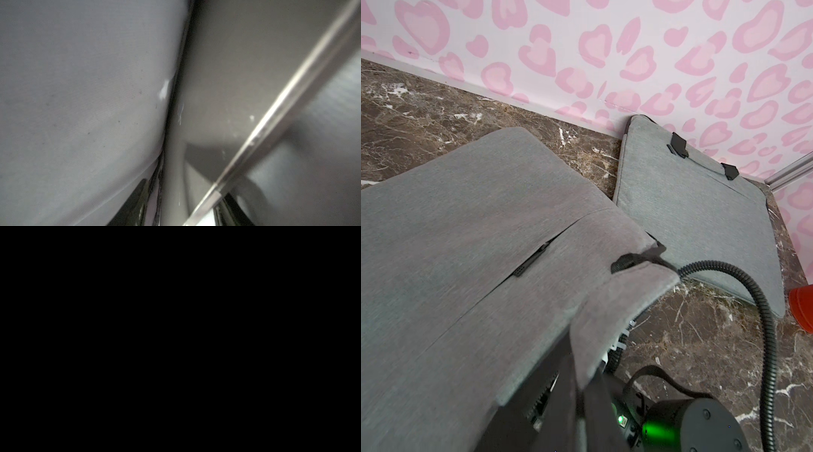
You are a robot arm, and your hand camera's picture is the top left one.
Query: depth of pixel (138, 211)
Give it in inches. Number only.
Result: 3.0
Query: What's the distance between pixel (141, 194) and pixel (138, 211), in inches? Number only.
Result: 0.3
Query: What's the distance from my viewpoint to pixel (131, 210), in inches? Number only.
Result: 2.7
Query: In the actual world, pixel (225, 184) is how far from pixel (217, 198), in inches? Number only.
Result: 0.5
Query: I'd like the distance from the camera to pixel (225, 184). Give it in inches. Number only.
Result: 2.8
